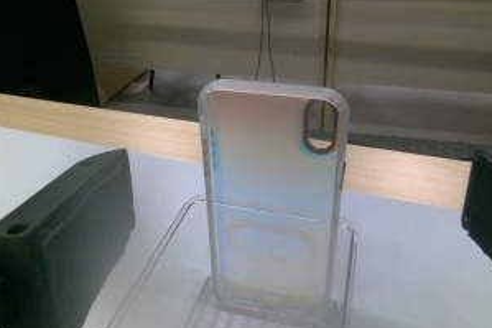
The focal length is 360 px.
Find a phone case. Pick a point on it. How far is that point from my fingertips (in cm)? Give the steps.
Where the fingertips would meet: pixel (294, 160), depth ≈ 11.2 cm
Phone case: pixel (275, 170), depth ≈ 19.0 cm
Ahead = object depth − fingertip depth = 19.0 − 11.2 = 7.8 cm
Right of the fingertips ≈ -0.4 cm
Down from the fingertips ≈ 1.0 cm
Distance = √(ahead² + right² + down²) = √(7.8² + (-0.4)² + 1.0²) = 7.9 cm
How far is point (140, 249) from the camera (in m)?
0.275
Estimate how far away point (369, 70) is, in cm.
140.4
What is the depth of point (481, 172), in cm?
8.7
